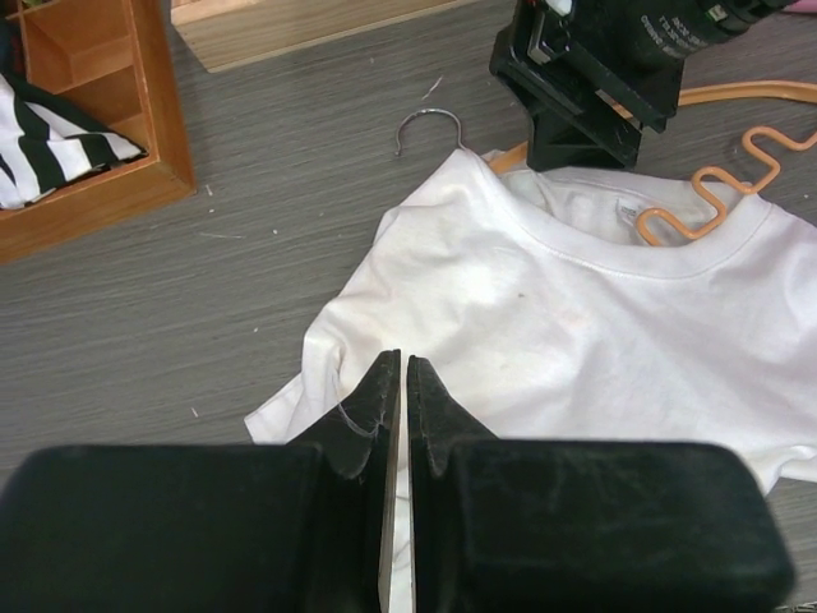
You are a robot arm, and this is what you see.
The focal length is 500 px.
### Looking down the gripper's axis, how far ahead of the tips is the cloth at (563,328), in centimeters?
9.2

### Quick one: depth of the silver hook at (424,111), in centimeters?
37.1

### Sideways distance, fingertips to the silver hook at (424,111), in centimeters?
1.3 to the right

### How far to the side of the end effector does the cloth at (563,328) lie, in centimeters?
9.0 to the right

